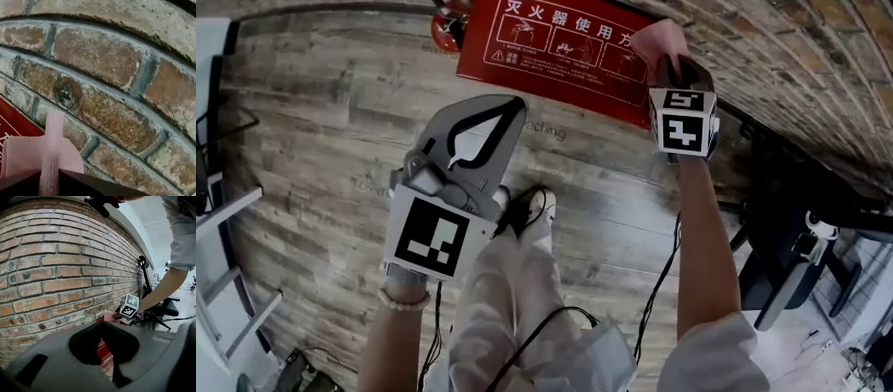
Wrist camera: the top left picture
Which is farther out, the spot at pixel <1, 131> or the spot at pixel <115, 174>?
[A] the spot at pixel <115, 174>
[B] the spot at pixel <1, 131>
[A] the spot at pixel <115, 174>
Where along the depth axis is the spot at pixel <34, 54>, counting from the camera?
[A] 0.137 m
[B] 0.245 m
[A] 0.137 m
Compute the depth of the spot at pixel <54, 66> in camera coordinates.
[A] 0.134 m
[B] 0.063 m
[A] 0.134 m
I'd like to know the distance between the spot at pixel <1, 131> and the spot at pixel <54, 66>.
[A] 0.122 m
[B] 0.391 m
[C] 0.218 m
[A] 0.122 m
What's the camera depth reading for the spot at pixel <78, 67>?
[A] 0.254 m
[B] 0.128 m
[B] 0.128 m
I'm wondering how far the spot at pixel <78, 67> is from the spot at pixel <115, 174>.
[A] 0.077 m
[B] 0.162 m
[B] 0.162 m
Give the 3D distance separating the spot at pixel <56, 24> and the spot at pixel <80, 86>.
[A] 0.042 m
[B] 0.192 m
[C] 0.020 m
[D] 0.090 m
[D] 0.090 m
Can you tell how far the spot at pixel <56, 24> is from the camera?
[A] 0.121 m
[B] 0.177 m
[A] 0.121 m
